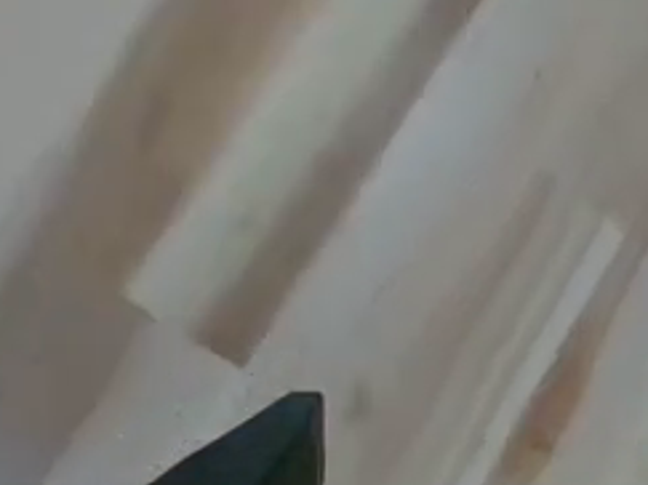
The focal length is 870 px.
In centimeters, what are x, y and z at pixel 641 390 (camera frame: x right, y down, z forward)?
(11.4, 5.3, 29.6)

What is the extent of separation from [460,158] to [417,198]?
0.021 metres

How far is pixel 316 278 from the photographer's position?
0.941 ft

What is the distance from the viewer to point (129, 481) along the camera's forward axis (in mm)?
273

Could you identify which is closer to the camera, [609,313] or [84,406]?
[84,406]

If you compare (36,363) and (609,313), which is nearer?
(36,363)

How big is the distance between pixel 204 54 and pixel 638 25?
157 millimetres

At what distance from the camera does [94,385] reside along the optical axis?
0.902 feet

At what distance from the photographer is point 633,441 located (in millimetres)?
293

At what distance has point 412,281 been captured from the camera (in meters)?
0.291

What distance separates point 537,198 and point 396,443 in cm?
9.8

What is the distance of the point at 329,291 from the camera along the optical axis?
0.287 meters

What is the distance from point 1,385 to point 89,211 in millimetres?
59

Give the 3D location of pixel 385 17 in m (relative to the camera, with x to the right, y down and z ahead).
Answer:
(0.022, -0.077, 0.300)

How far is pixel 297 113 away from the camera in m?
0.292

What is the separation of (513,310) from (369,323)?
51 millimetres

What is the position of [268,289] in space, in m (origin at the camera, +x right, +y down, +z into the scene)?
(-0.017, 0.015, 0.284)

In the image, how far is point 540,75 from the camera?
11.99 inches

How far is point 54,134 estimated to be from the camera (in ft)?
0.926

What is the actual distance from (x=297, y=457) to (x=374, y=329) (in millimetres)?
200
